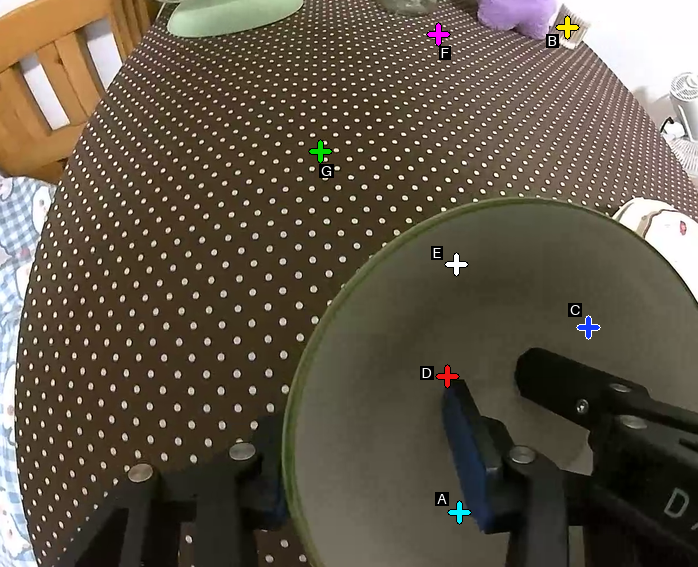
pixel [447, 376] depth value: 10.4 cm
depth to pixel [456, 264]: 9.2 cm
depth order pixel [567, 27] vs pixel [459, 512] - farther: pixel [567, 27]
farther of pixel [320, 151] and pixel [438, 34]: pixel [438, 34]
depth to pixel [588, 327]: 9.4 cm
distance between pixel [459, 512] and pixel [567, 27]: 61.0 cm
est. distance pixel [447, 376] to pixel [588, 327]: 5.0 cm
